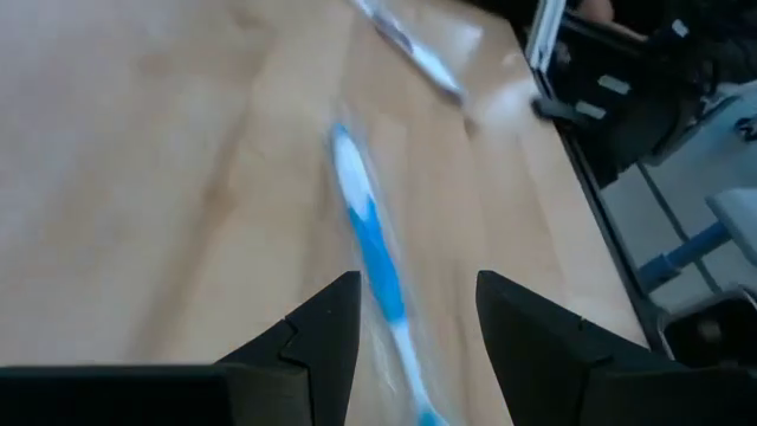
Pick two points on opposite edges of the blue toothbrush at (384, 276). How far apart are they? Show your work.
Real size ≈ 1.4 cm
Opposite edges: (369, 281), (398, 272)
Size in pixels = √((398 - 369)² + (281 - 272)²) = 30 px
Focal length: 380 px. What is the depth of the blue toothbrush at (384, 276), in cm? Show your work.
Distance from the camera = focal length × real size / size in pixels = 380 × 1.4 / 30 = 17.7 cm
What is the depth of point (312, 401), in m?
0.061
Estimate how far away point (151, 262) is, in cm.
14.7
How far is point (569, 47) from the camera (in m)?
0.477
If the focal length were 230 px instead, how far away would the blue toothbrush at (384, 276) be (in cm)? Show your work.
Distance from the camera = focal length × real size / size in pixels = 230 × 1.4 / 30 = 10.7 cm
